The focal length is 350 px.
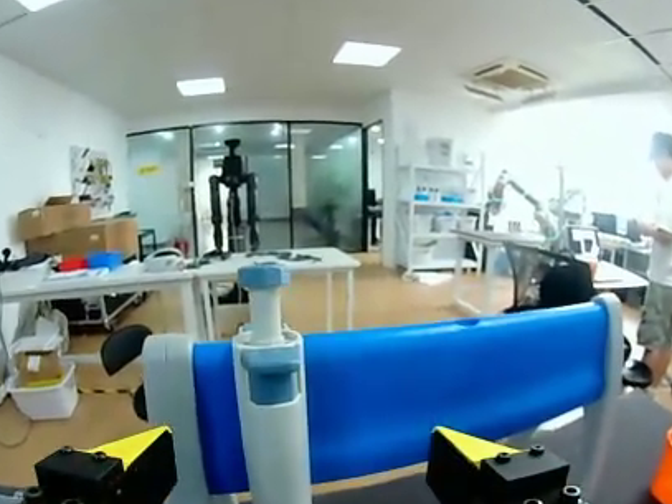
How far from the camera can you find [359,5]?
90.27 inches

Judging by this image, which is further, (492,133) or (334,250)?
(492,133)

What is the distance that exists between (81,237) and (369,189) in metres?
4.581

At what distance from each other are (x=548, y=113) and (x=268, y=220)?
183.07 inches

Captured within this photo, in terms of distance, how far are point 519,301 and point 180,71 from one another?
400.6cm

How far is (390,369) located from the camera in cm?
14.7

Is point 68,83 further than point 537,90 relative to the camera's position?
No

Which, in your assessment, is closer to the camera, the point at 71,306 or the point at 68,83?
the point at 71,306

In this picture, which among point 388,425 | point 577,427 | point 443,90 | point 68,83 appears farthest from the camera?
point 443,90

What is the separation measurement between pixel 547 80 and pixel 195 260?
13.404ft

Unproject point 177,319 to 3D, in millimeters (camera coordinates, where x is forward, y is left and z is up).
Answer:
(2907, 1432, -589)

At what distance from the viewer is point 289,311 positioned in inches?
126.03

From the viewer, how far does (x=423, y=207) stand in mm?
4485

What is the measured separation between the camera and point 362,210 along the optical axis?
6.019 metres

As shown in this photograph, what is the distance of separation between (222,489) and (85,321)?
119.74 inches

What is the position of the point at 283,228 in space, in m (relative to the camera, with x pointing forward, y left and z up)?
(5.769, 0.864, 0.389)

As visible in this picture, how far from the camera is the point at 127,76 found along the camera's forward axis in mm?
3136

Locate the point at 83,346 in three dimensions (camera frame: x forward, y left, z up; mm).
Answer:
(2203, 2015, -691)

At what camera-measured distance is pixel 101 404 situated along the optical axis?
1525 millimetres

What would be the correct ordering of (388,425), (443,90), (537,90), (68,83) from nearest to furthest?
(388,425) < (68,83) < (537,90) < (443,90)

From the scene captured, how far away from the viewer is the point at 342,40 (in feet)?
9.825

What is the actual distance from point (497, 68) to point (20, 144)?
4.734 meters

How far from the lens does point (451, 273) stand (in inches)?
179.59
